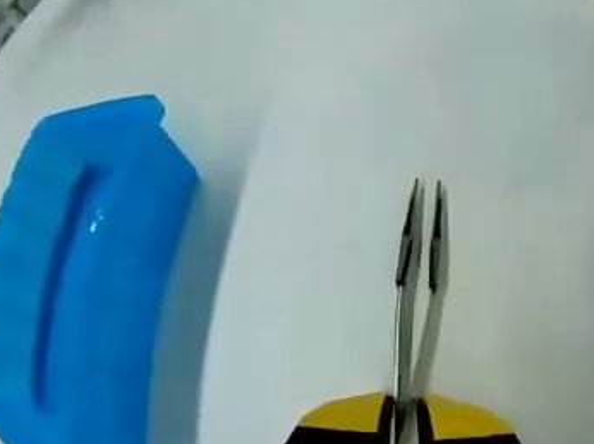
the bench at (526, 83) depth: 15.6 cm
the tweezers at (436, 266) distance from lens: 13.2 cm
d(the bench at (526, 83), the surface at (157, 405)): 24.8 cm
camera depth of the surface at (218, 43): 23.7 cm
